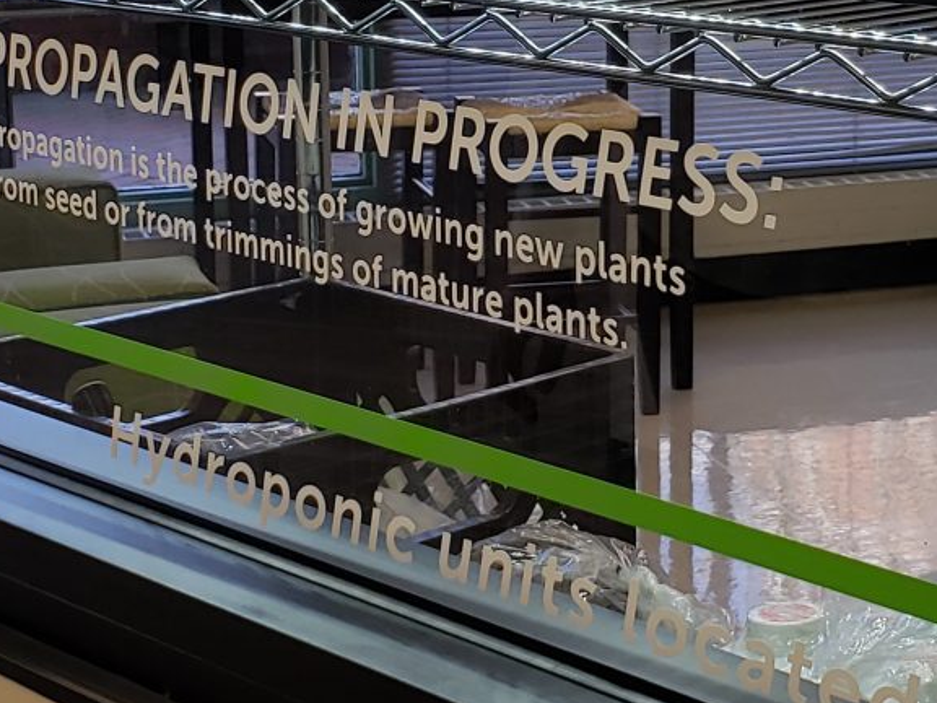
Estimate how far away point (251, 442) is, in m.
1.238
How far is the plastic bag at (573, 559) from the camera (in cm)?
104.2
